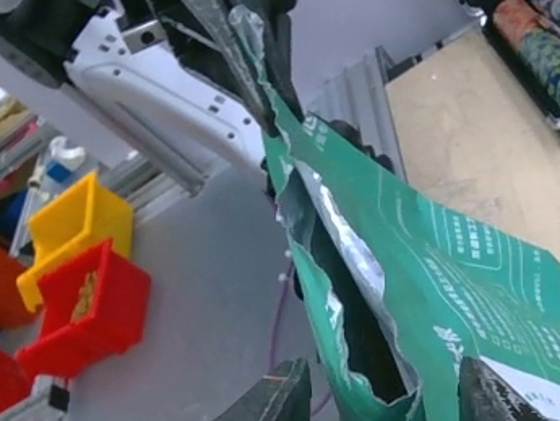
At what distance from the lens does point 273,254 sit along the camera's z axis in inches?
31.51

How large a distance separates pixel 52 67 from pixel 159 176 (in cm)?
46.0

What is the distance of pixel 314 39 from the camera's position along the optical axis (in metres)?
0.893

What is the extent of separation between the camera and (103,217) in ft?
3.274

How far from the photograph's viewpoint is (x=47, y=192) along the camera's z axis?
1462 millimetres

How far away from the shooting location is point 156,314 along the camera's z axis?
888 mm

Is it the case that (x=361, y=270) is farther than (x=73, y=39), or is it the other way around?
(x=73, y=39)

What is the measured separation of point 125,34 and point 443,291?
0.661 ft

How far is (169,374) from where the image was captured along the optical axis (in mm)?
801

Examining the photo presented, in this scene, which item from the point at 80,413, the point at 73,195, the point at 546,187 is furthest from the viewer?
the point at 73,195

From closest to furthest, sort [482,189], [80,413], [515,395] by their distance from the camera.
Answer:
[515,395] < [482,189] < [80,413]

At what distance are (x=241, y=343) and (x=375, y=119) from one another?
29.7cm

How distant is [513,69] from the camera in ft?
2.199

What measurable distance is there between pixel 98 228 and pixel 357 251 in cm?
85.1

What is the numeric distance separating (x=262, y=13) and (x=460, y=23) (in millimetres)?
663

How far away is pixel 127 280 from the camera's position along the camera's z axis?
89.4 centimetres

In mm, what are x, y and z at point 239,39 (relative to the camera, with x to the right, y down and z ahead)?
(-13, -61, 268)

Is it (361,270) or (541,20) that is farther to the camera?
(541,20)

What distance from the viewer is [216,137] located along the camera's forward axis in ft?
2.054

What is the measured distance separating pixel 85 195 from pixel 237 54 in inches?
31.29

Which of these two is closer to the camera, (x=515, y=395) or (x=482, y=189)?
(x=515, y=395)

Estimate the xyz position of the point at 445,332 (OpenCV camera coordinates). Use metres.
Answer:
(0.042, 0.031, 0.173)

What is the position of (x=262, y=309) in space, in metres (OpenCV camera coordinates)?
(-0.017, 0.106, 0.757)
